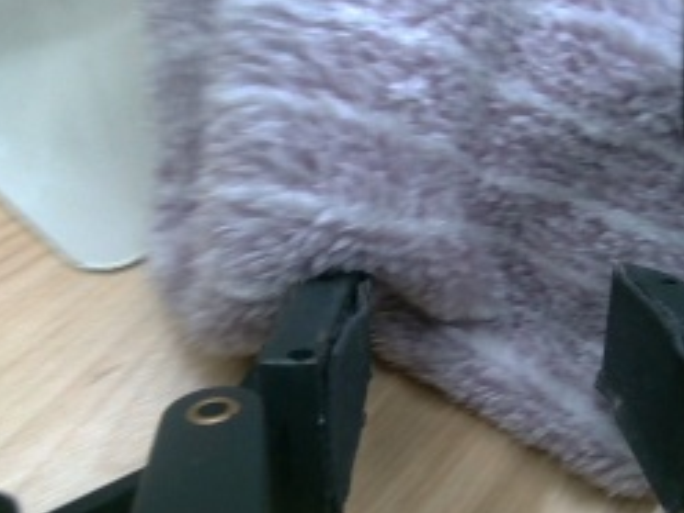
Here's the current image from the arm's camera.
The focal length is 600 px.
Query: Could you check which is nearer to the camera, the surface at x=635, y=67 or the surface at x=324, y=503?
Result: the surface at x=324, y=503
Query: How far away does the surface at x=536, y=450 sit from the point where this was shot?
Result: 4.2 in
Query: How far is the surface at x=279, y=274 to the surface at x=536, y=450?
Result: 2.3 in
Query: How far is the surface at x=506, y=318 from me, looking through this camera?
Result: 4.1 in
